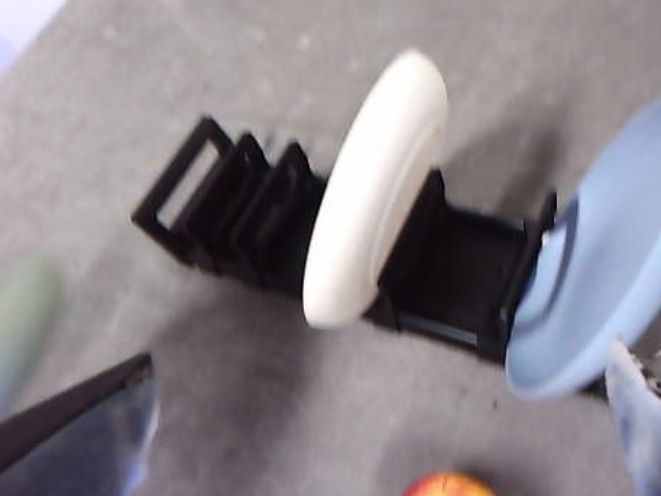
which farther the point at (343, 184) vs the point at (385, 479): The point at (385, 479)
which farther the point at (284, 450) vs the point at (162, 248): The point at (162, 248)
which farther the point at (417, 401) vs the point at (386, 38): The point at (386, 38)
